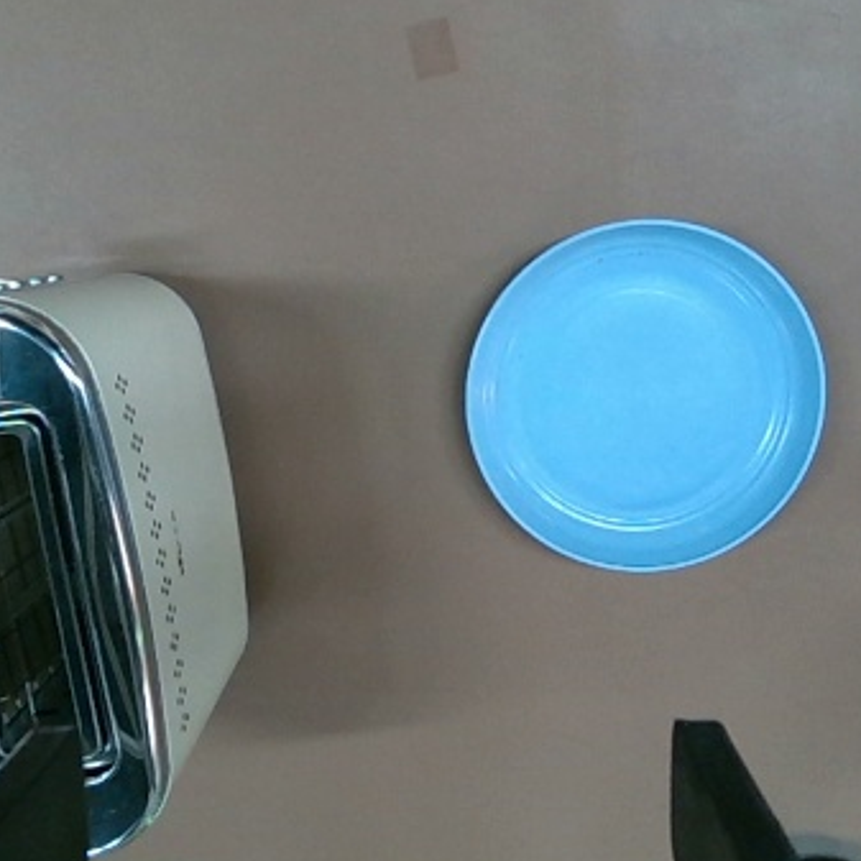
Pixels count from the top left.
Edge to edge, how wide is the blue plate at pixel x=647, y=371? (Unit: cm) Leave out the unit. 19.9
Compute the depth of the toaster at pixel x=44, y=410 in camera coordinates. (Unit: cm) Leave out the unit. 39.1
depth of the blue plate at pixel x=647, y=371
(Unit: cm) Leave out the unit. 56.0
